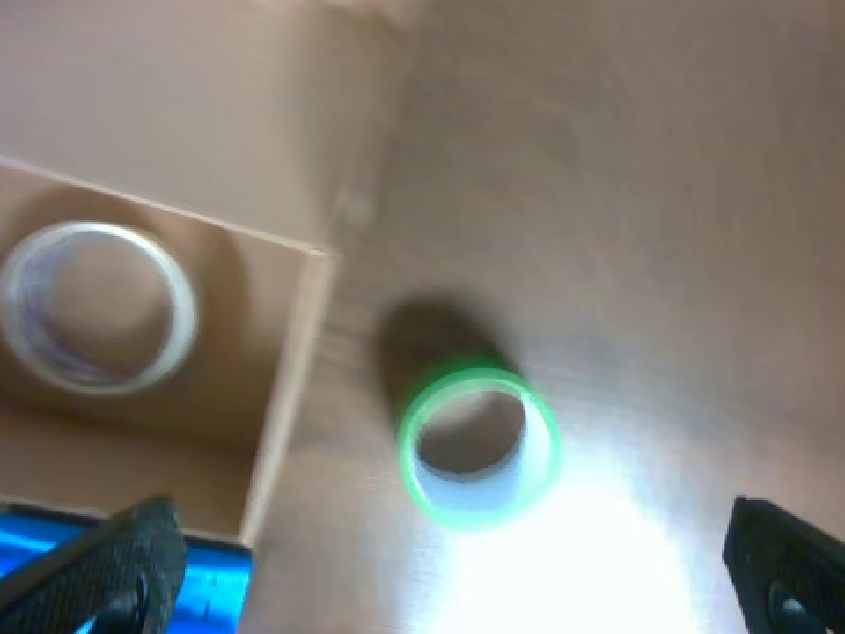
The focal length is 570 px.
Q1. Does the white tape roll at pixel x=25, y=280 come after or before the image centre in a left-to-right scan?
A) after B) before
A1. B

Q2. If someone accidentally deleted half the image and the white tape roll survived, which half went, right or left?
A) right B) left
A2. A

